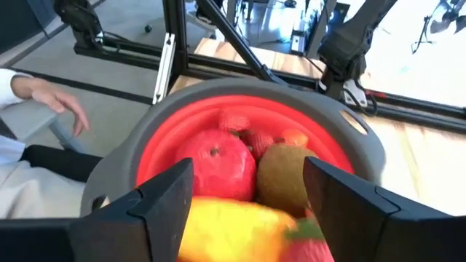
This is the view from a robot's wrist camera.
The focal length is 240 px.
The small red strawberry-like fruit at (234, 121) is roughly 3 centimetres across.
